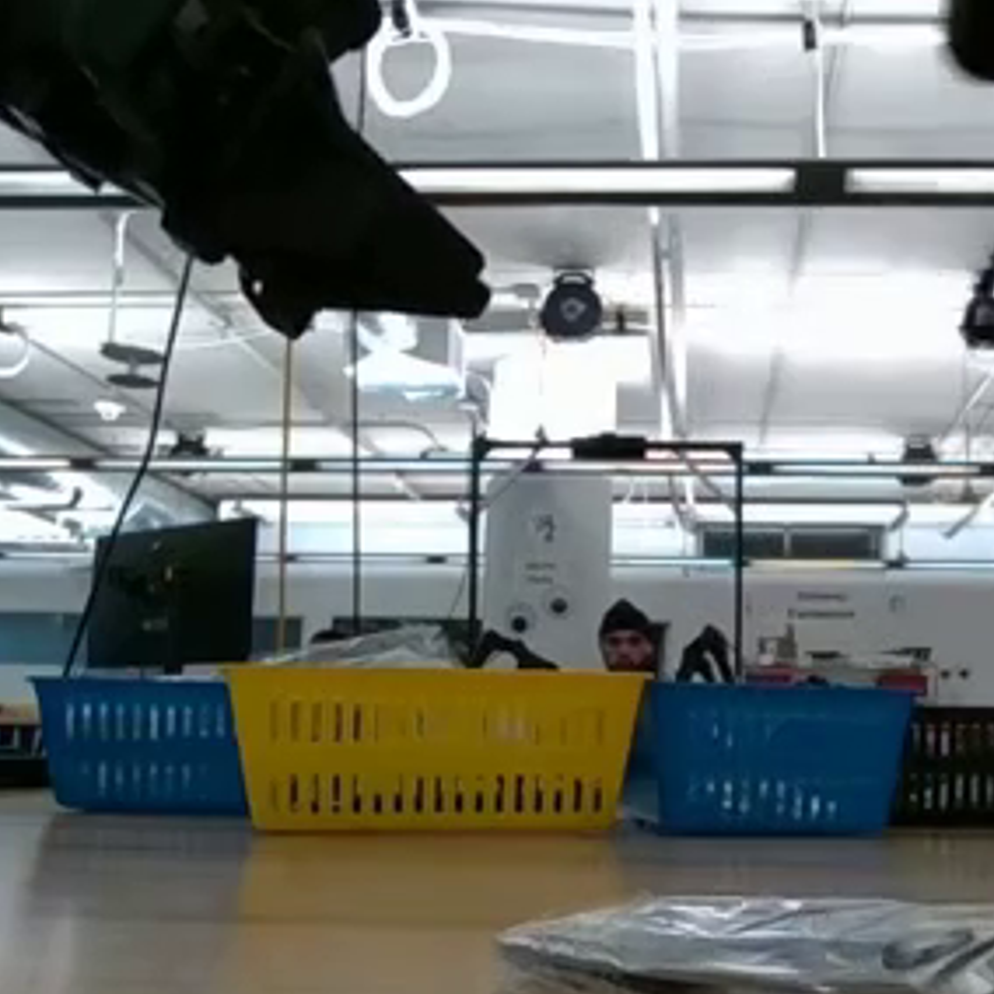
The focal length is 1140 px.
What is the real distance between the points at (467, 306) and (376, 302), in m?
0.033
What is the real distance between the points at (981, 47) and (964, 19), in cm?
0.8
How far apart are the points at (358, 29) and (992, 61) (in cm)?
24.4
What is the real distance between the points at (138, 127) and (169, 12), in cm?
3.1
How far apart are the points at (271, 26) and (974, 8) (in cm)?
23.6
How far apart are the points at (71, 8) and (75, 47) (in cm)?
0.9
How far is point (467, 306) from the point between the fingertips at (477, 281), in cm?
1.4
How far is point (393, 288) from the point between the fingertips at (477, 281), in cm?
3.3
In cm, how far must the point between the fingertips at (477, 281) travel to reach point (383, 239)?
3.6
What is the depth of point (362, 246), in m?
0.345
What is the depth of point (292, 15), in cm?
37.1
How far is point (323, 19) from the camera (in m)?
0.384
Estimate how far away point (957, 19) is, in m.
0.250
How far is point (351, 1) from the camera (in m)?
0.387
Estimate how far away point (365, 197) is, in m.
0.345
